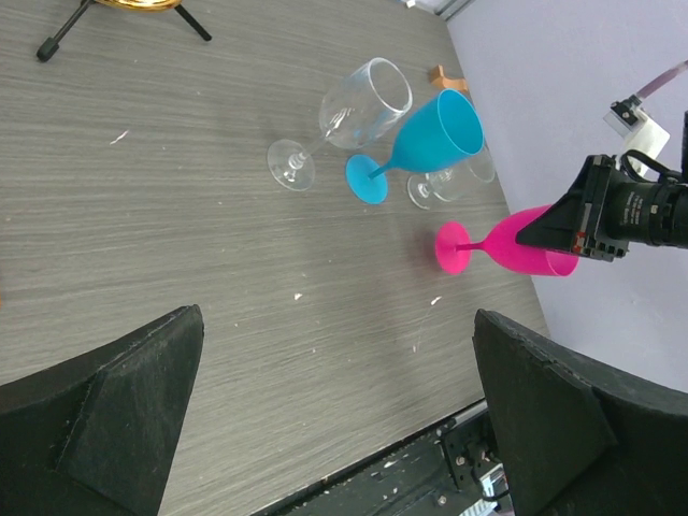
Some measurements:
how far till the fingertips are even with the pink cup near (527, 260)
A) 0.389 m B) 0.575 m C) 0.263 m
C
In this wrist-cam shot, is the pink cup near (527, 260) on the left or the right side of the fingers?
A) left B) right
B
